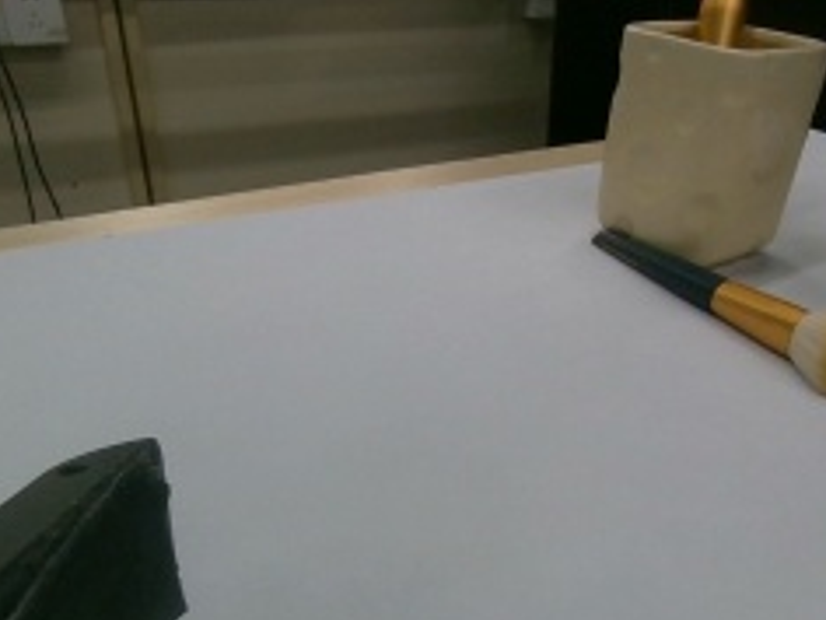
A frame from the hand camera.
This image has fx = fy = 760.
Q: Where would you grab the makeup brush @ (820, 338), its left or right side, to pull it in toward the middle of the image?
A: left
Q: If the photo is rotated 90 degrees clockwise, which ends up farther right: the cup @ (712, 106) or the makeup brush @ (820, 338)?
A: the cup
Q: To centre the cup @ (712, 106) in the frame, would a right or left pan of the camera help?
A: right
